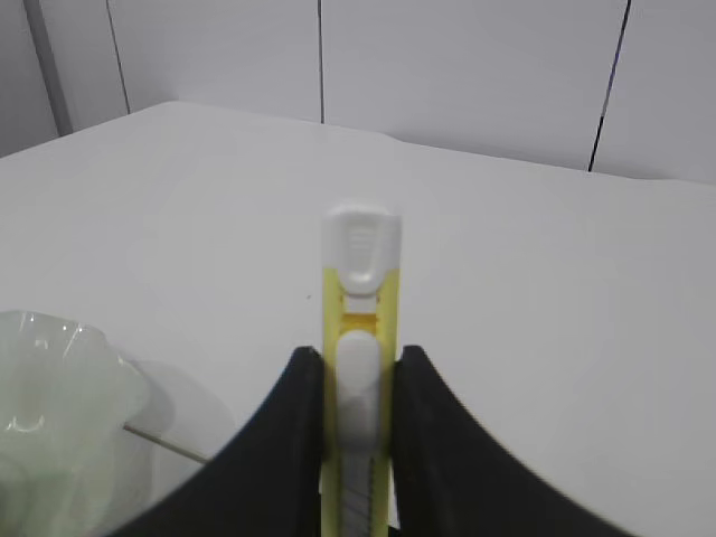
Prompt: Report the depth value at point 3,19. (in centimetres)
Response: approximately 92.1 centimetres

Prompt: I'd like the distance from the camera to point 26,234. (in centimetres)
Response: approximately 54.4 centimetres

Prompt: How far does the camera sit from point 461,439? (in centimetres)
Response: approximately 8.1 centimetres

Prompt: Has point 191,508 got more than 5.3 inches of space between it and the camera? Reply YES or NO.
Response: NO

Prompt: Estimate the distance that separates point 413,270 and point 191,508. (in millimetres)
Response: approximately 439 millimetres

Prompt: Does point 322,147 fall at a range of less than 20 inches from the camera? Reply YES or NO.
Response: NO

